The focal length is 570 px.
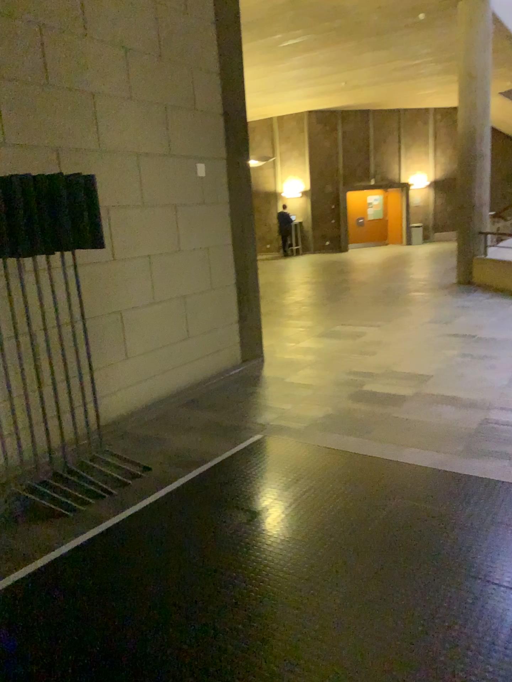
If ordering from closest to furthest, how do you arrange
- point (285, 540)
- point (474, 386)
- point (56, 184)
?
point (285, 540)
point (56, 184)
point (474, 386)

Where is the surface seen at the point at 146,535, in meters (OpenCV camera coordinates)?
(-0.50, 0.94, 2.63)

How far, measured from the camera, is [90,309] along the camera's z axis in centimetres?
420

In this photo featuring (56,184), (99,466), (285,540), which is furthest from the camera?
(99,466)

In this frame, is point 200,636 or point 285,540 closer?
point 200,636

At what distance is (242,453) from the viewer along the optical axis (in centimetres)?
363

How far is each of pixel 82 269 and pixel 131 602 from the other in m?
2.54

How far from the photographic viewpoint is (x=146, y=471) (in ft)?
11.5

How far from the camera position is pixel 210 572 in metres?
2.32

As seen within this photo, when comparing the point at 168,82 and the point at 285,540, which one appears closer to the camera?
the point at 285,540

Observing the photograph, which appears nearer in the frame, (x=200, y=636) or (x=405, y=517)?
(x=200, y=636)

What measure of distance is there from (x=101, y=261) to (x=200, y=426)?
1.45 meters

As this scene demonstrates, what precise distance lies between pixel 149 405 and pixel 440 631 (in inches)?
126

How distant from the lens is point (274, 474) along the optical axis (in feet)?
10.7

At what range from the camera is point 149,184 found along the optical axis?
4676mm

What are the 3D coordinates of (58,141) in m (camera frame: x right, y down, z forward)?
(-1.34, -1.32, 3.87)

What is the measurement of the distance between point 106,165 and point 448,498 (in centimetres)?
328

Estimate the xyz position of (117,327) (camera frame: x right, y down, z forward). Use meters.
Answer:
(-1.08, -0.05, 4.45)

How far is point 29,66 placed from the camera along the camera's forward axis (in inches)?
144

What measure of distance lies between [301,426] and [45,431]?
5.69 ft

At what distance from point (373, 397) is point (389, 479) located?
1481mm

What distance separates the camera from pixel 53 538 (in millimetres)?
2811

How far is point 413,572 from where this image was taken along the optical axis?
2.27m
